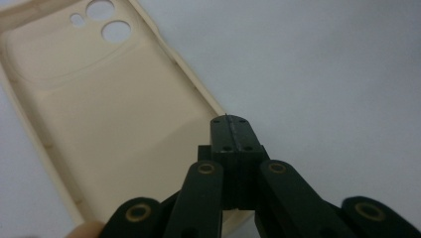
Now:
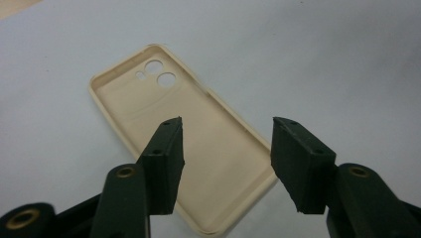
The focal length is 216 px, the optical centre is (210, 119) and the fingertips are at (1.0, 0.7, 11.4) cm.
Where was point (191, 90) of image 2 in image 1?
[150, 51]
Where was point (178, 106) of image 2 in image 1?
[127, 73]
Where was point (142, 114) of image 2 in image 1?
[69, 80]
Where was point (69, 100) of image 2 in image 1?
out of view
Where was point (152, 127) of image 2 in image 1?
[80, 103]
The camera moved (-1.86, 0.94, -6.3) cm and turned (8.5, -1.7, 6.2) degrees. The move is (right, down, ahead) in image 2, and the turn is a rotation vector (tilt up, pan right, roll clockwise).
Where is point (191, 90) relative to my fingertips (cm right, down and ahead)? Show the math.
Match in image 1: (150, 51)
Lens distortion: small
Corrected for the turn = (150, 51) rotated by (-8.5, 1.7, -6.2) degrees = (154, 91)
Shift in x = 154 − 191 = -37 px
Pixels from centre = 154 − 210 = -56 px
Depth = (focal length × move right − pixels from centre × move ahead) / shift = (216 × (-1.86) − (-56) × (-6.3)) / (-37) = (-401.76 − 352.8) / (-37) = -754.56 / (-37) = 20.4 cm
Right of the camera = (x − centre x) × depth / focal length = (191 − 210) × 20.4 / 216 = -1.8 cm
Down from the camera = (y − centre y) × depth / focal length = (90 − 119) × 20.4 / 216 = -2.7 cm
Offset = (right, down, depth) − fingertips = (-1.8, -2.7, 20.4) − (1.0, 0.7, 11.4) = (-2.8, -3.4, 9.0) cm
Between the fingers? no
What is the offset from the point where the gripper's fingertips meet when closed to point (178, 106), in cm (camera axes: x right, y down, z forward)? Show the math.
Match in image 1: (127, 73)
Lens distortion: small
Corrected for the turn = (127, 73) rotated by (-8.5, 1.7, -6.2) degrees = (133, 115)
Shift in x = 133 − 178 = -45 px
Pixels from centre = 133 − 210 = -77 px
Depth = (focal length × move right − pixels from centre × move ahead) / shift = (216 × (-1.86) − (-77) × (-6.3)) / (-45) = (-401.76 − 485.1) / (-45) = -886.86 / (-45) = 19.7 cm
Right of the camera = (x − centre x) × depth / focal length = (178 − 210) × 19.7 / 216 = -2.9 cm
Down from the camera = (y − centre y) × depth / focal length = (106 − 119) × 19.7 / 216 = -1.2 cm
Offset = (right, down, depth) − fingertips = (-2.9, -1.2, 19.7) − (1.0, 0.7, 11.4) = (-3.9, -1.9, 8.3) cm
Between the fingers? no
